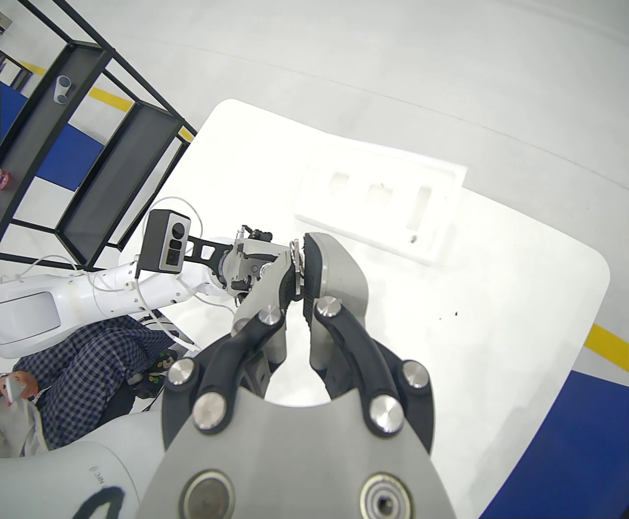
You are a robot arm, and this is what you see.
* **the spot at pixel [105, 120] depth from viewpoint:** 162.4 centimeters
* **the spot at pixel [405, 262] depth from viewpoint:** 47.5 centimeters
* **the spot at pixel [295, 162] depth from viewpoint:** 57.3 centimeters
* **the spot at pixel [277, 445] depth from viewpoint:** 5.3 centimeters
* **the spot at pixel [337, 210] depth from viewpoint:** 49.6 centimeters
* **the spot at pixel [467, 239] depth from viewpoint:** 45.5 centimeters
